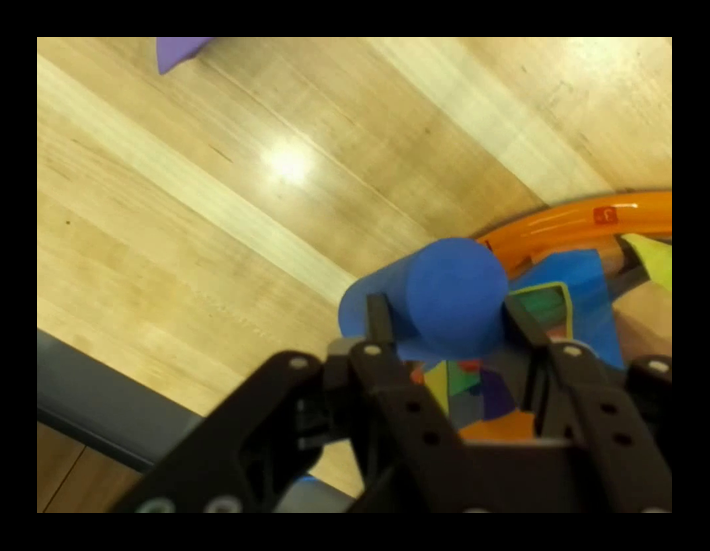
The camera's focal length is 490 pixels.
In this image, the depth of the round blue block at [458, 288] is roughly 15.2 centimeters.
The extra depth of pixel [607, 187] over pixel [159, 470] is 15.3 centimeters.
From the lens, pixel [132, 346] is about 35.7 centimeters away.
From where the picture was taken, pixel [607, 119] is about 21.9 centimeters away.
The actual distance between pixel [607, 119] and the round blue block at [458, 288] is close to 12.9 centimeters.
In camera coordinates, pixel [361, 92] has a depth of 22.7 centimeters.
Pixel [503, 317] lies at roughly 15.8 centimeters from the camera.
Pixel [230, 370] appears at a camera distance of 35.9 centimeters.
